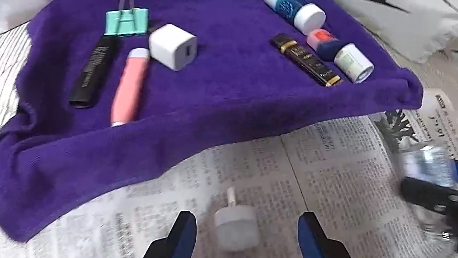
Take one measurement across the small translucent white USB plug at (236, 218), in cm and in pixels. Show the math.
Real span: about 2.4 cm
Edge pixels: (213, 222), (255, 215)
Span in the image = sqrt((255 - 213)^2 + (222 - 215)^2) = 43 px
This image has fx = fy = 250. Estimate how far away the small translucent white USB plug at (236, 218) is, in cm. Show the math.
Depth = focal length * real span / span in the image = 250 * 2.4 / 43 = 14.0 cm
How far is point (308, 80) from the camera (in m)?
0.22
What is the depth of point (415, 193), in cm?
14.8
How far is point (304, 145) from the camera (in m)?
0.19
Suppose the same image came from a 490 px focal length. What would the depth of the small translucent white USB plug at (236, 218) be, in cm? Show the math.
Depth = focal length * real span / span in the image = 490 * 2.4 / 43 = 27.3 cm
